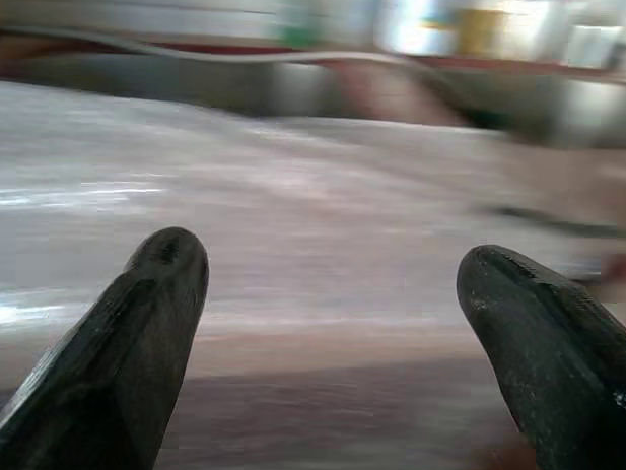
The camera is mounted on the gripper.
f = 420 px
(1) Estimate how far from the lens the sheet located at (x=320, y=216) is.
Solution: 24.6 centimeters
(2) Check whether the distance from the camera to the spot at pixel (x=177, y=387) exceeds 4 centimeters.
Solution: Yep
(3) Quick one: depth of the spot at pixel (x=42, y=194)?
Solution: 22.6 centimeters
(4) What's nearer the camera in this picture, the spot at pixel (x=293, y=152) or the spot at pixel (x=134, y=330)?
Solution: The spot at pixel (x=134, y=330)
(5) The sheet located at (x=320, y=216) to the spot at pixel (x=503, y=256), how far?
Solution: 16.2 centimeters
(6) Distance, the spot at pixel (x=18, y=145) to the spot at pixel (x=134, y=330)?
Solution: 26.5 centimeters
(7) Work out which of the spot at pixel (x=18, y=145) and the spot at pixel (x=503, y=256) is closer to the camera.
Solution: The spot at pixel (x=503, y=256)
